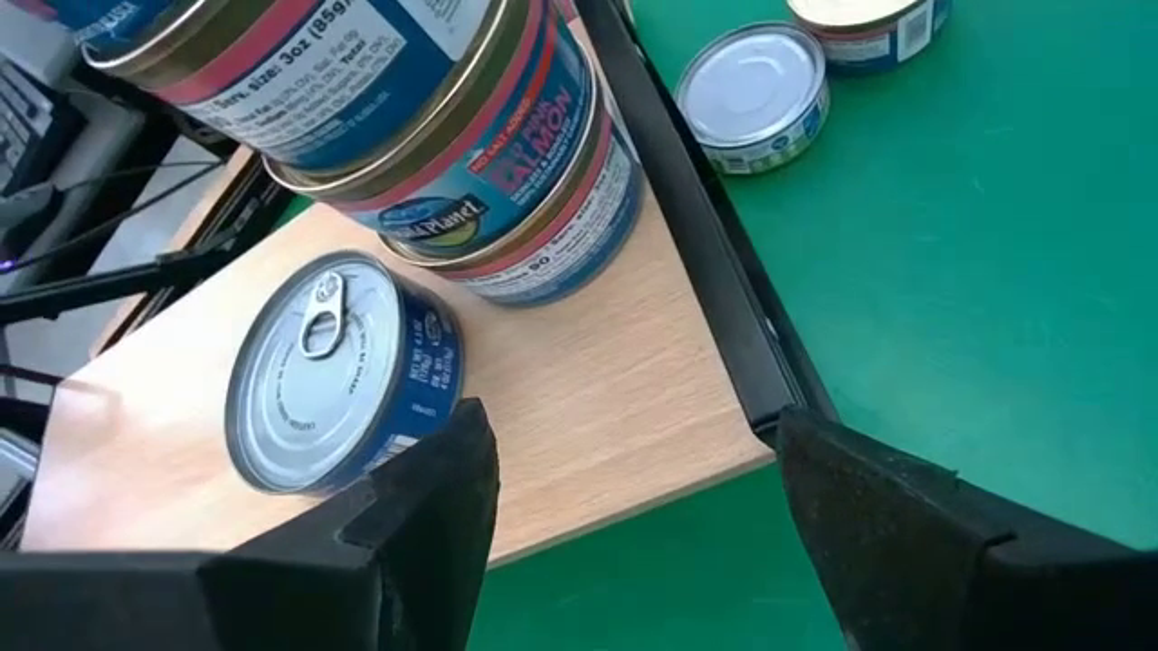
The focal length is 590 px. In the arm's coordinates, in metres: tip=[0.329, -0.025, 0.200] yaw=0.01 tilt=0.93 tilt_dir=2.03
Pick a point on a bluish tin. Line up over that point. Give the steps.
Bluish tin: at (308, 75)
Where the gripper would land: (730, 479)
Error right in the picture ~ -0.037 m
Error up in the picture ~ 0.057 m
Picture right, in the arm's axes = (cos(yaw), sin(yaw)) = (cos(0.01), sin(0.01)) = (1.000, 0.010)
Picture up, in the arm's axes = (-sin(yaw), cos(yaw)) = (-0.010, 1.000)
Move = error right * picture right + error up * picture up = -0.037 * (1.000, 0.010) + 0.057 * (-0.010, 1.000) = (-0.038, 0.057) m
New position = tip + move = (0.329, -0.025) + (-0.038, 0.057) = (0.291, 0.032) m
Distance to move = sqrt((-0.038)**2 + 0.057**2) = 0.069 m
Lined up before moving (within 0.02 m)? 0.069 >= 0.02, so no
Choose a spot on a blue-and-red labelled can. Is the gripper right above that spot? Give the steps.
Blue-and-red labelled can: at (460, 183)
Where the gripper would land: (730, 479)
Error right in the picture ~ -0.035 m
Error up in the picture ~ 0.059 m
Picture right, in the arm's axes = (cos(yaw), sin(yaw)) = (cos(0.01), sin(0.01)) = (1.000, 0.010)
Picture up, in the arm's axes = (-sin(yaw), cos(yaw)) = (-0.010, 1.000)
Move = error right * picture right + error up * picture up = -0.035 * (1.000, 0.010) + 0.059 * (-0.010, 1.000) = (-0.036, 0.059) m
New position = tip + move = (0.329, -0.025) + (-0.036, 0.059) = (0.293, 0.034) m
Distance to move = sqrt((-0.036)**2 + 0.059**2) = 0.069 m
Lined up (within 0.02 m)? 0.069 >= 0.02, so no
